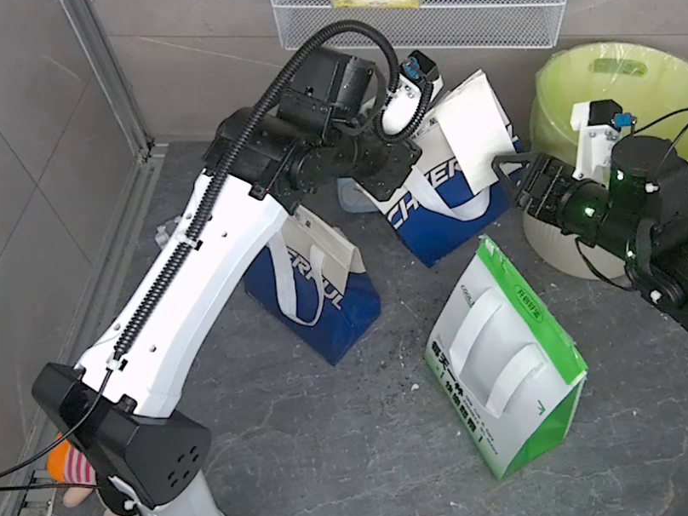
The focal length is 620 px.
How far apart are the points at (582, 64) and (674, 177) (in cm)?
46.3
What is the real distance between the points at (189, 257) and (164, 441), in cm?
13.1
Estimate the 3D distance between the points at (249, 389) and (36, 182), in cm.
44.7
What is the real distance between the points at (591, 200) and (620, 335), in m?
0.42
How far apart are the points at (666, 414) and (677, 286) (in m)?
0.45
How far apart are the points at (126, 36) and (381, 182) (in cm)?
70.0
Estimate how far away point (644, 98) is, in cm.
97.6
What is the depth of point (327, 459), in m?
0.85
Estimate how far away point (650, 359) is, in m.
0.94
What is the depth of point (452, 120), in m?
0.71
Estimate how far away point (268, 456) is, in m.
0.85
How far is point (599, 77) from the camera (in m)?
0.97
